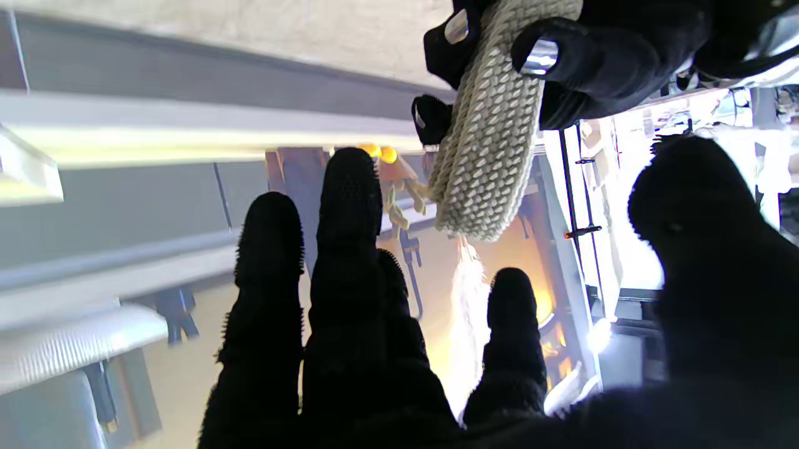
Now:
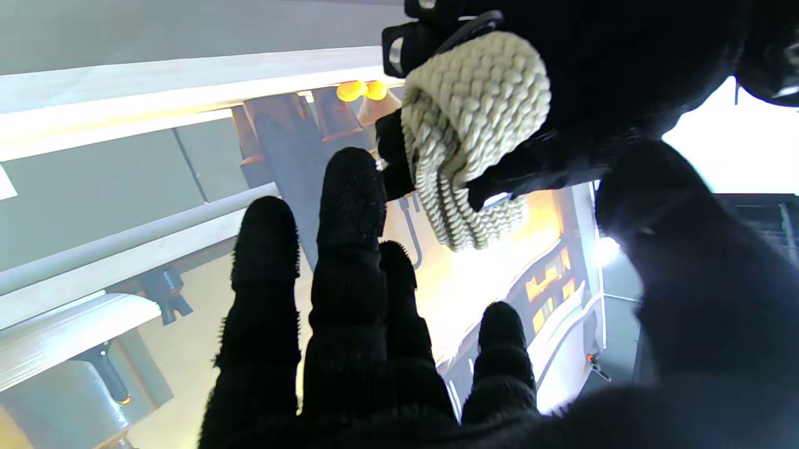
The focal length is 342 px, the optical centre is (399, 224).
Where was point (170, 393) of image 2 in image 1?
[159, 424]
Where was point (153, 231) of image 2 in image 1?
[178, 248]
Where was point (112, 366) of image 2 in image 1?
[107, 385]
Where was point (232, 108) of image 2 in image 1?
[266, 154]
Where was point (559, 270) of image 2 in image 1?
[554, 346]
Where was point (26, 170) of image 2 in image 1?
[78, 176]
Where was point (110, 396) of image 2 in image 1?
[96, 416]
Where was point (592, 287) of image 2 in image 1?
[588, 368]
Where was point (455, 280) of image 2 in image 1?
[455, 341]
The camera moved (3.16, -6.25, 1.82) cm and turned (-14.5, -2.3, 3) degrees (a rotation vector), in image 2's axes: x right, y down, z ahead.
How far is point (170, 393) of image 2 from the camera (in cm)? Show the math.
Same point in image 1: (159, 424)
Lens distortion: small
Corrected for the turn = (159, 424) rotated by (14.5, 2.3, -3) degrees = (210, 328)
Shift in y = 328 - 393 = -65 px
Pixels from centre = 328 - 224 = 104 px
Depth = (focal length * move down - pixels from centre * move ahead) / shift = (342 * (-6.25) - 104 * 1.82) / (-65) = (-2137.5 - 189.28) / (-65) = -2326.78 / (-65) = 35.8 cm
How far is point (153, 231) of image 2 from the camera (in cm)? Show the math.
Same point in image 1: (178, 248)
Lens distortion: small
Corrected for the turn = (178, 248) rotated by (14.5, 2.3, -3) degrees = (194, 172)
Shift in y = 172 - 231 = -59 px
Pixels from centre = 172 - 224 = -52 px
Depth = (focal length * move down - pixels from centre * move ahead) / shift = (342 * (-6.25) - (-52) * 1.82) / (-59) = (-2137.5 - (-94.64)) / (-59) = -2042.86 / (-59) = 34.6 cm
